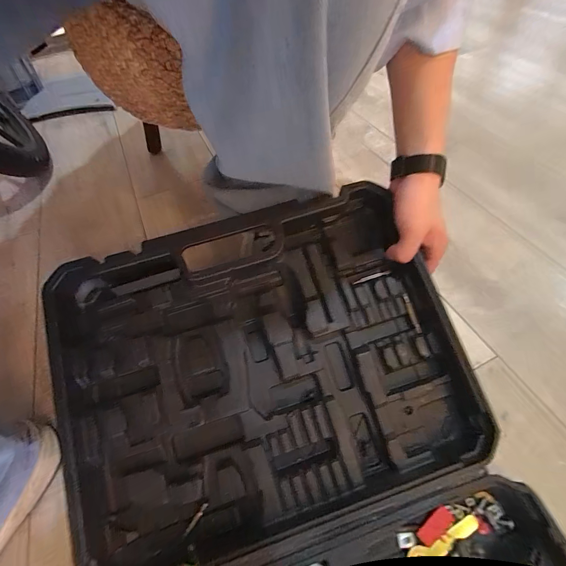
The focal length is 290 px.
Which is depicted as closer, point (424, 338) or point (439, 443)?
point (439, 443)

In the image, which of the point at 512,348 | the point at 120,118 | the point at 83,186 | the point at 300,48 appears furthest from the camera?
the point at 120,118

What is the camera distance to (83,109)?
0.97m

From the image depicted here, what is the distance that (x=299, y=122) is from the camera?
0.21m

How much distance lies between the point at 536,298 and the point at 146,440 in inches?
22.10

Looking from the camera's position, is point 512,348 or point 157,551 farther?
point 512,348

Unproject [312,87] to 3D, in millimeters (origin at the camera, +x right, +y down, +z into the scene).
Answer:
(18, -118, 176)

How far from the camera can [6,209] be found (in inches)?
26.03

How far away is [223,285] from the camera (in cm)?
35.9

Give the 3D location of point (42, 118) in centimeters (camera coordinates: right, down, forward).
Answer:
(-74.0, -50.6, 90.2)

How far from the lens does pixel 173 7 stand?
0.517 feet

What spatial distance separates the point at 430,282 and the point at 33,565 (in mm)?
527

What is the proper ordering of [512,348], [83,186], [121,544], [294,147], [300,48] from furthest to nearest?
[83,186]
[512,348]
[121,544]
[294,147]
[300,48]

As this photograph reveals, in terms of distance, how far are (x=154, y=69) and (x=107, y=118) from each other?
615 mm

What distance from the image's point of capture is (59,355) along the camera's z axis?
0.31 meters

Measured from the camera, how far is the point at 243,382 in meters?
0.33

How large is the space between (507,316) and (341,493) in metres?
0.34

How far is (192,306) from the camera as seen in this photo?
353 mm

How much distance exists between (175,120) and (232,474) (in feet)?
1.66

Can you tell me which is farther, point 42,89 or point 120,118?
point 42,89

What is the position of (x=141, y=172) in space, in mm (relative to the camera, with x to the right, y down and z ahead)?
(-342, -267, 709)

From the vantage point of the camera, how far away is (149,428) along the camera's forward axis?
0.31 meters

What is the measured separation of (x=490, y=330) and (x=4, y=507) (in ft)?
1.98
